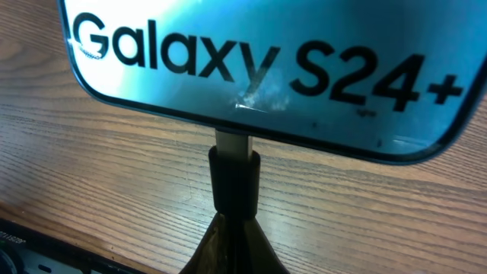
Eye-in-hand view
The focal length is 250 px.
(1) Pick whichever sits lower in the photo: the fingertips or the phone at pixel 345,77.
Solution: the fingertips
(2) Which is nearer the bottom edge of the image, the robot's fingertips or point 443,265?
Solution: point 443,265
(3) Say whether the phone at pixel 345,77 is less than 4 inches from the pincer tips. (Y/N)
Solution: Y
